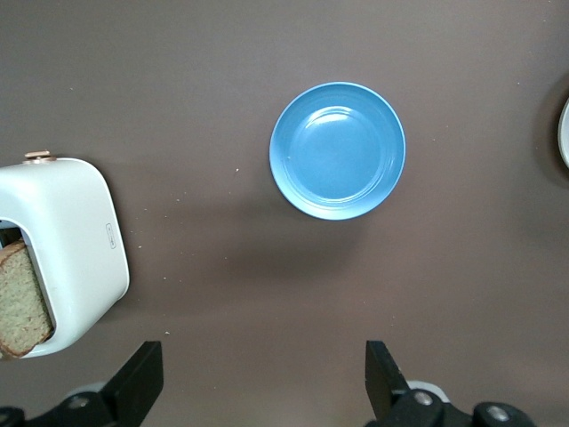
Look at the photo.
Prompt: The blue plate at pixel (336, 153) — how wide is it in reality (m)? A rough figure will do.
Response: Roughly 0.20 meters

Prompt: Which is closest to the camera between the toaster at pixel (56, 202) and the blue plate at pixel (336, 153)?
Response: The toaster

